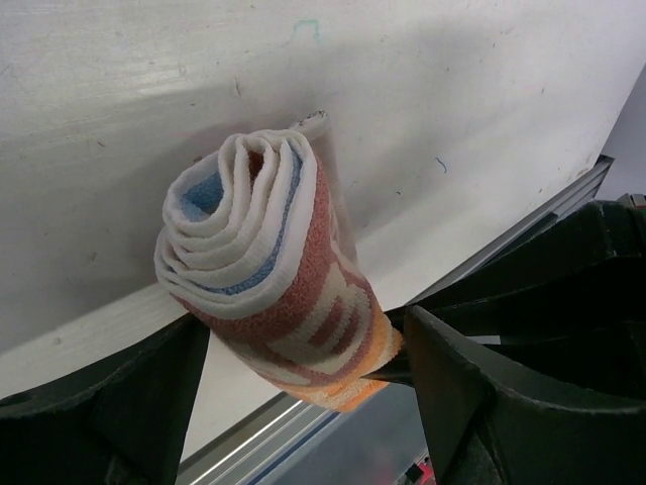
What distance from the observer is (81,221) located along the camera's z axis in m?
0.13

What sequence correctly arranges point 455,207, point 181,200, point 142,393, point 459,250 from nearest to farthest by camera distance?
point 142,393 → point 181,200 → point 455,207 → point 459,250

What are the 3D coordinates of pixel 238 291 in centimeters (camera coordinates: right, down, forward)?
(-2.5, 1.2, 10.7)

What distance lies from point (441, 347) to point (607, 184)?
710 mm

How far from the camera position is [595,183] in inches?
24.94

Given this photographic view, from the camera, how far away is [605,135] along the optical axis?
0.54 meters

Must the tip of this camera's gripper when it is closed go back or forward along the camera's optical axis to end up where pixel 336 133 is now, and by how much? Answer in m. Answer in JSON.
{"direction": "forward", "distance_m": 0.039}

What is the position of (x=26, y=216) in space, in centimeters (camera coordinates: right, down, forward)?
(-9.1, -0.9, 11.6)

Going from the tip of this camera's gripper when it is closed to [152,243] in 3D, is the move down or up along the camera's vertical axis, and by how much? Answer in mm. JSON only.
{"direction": "up", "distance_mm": 25}

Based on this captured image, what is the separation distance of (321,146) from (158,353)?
10.5 centimetres

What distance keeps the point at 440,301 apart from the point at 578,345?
5.5 cm

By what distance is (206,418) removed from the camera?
23.2cm

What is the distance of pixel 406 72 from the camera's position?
7.82 inches

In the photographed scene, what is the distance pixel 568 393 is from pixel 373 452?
19.90 inches

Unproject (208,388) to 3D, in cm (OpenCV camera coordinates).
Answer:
(-6.8, 8.0, 21.8)

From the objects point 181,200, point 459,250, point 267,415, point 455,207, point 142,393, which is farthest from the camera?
point 459,250

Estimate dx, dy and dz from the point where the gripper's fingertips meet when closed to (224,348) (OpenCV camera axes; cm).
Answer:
(-4.8, 3.0, 6.2)

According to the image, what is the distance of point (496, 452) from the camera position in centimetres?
7.3

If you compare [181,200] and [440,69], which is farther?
[440,69]

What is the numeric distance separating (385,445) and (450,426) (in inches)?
19.24

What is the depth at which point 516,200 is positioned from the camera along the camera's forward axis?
1.372 ft

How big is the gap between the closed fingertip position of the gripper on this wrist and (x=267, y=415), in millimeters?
168

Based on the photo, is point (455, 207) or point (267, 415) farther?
point (455, 207)

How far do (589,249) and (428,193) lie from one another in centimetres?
16.0

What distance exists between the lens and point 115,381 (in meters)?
0.08

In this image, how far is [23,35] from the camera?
97mm

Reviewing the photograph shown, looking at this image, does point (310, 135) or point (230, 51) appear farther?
point (310, 135)
